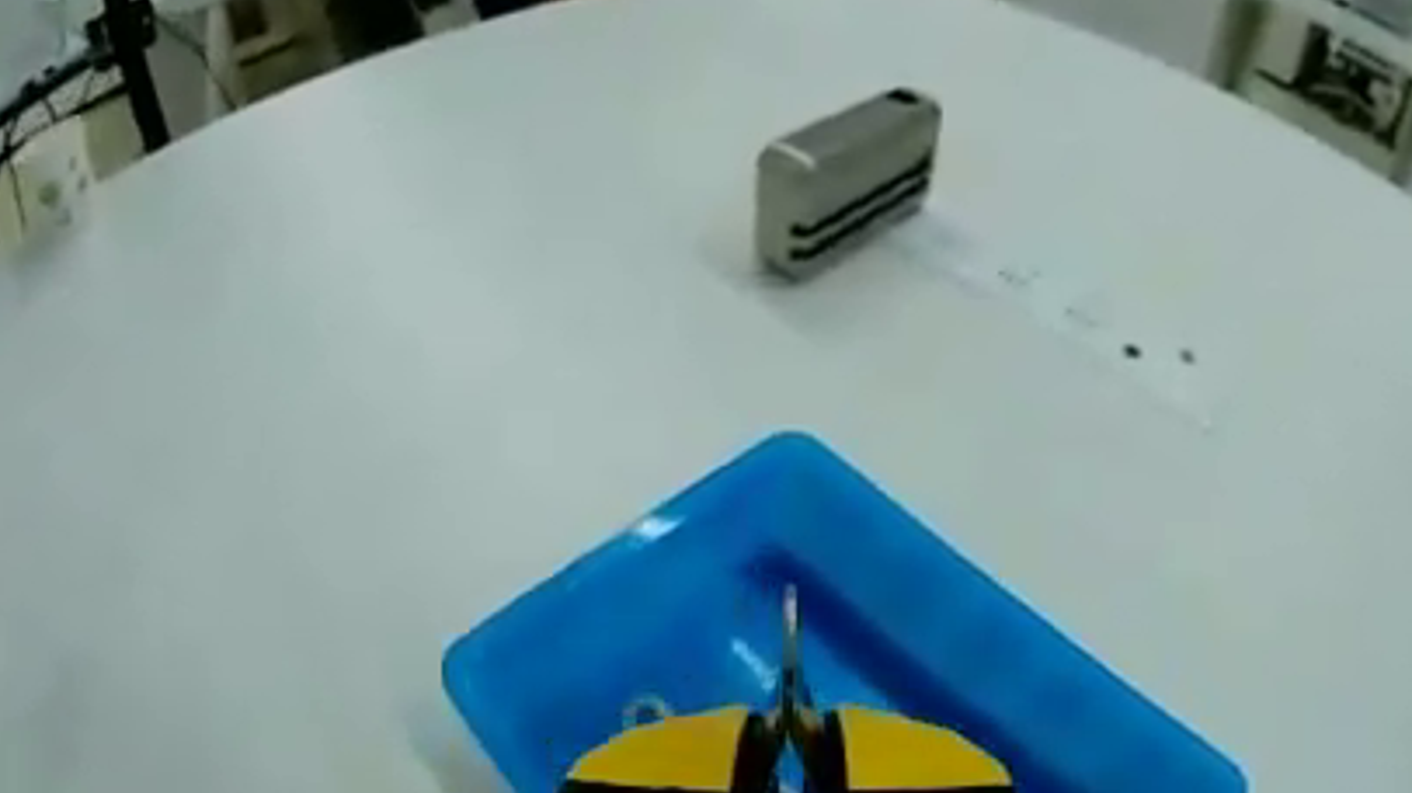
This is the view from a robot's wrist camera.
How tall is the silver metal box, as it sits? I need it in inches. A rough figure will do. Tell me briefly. The silver metal box stands 3 inches high.
